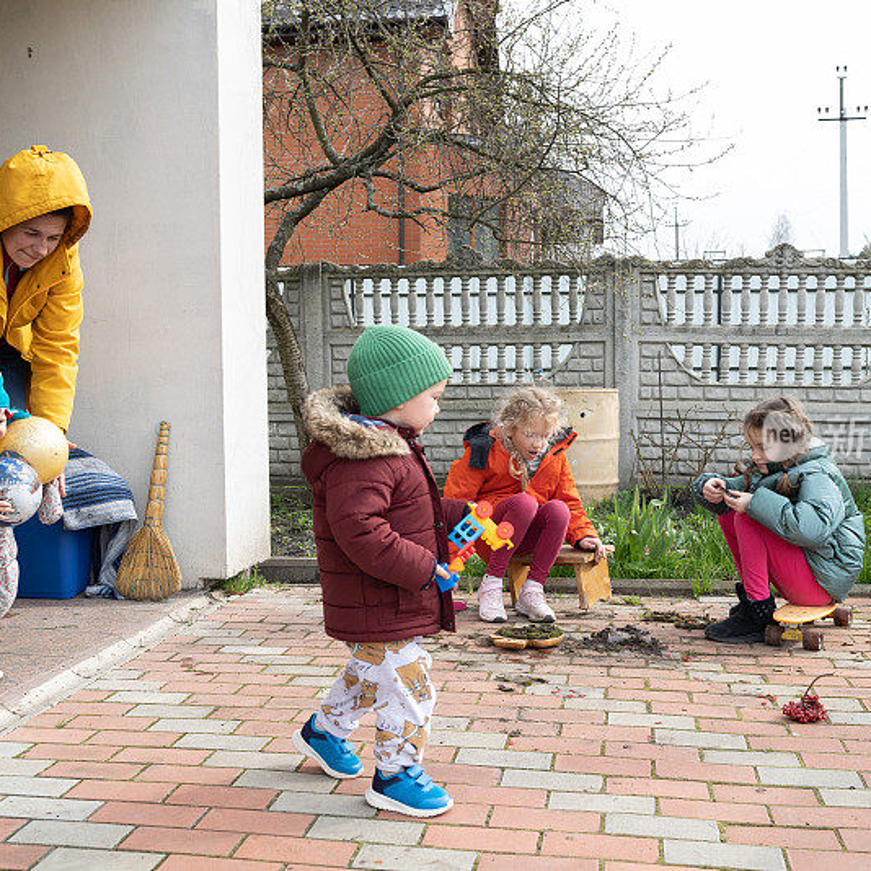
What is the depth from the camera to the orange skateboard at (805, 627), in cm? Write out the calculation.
Edges: (765, 627), (849, 626)
True size parallel to the image plane ≈ 37.0 cm
Size in pixels = √((849 − 765)² + (627 − 626)²) = 84 px
Focal length ≈ 1070 px
Distance = focal length × true size ÷ size in pixels = 1070 × 37.0 ÷ 84 = 471.3 cm
